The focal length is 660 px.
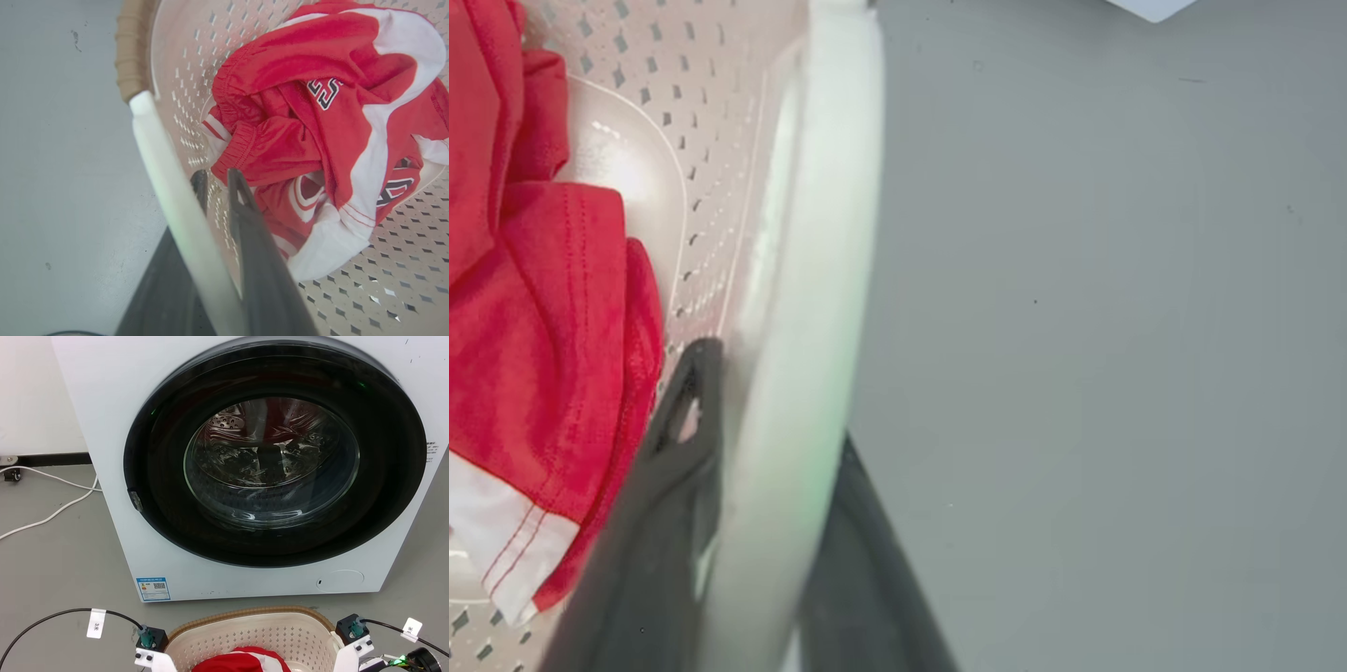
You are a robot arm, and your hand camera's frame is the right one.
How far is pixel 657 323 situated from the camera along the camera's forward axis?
0.211 meters

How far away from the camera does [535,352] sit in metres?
0.186

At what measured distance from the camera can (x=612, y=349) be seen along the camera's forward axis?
0.203m

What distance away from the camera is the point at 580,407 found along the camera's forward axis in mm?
194
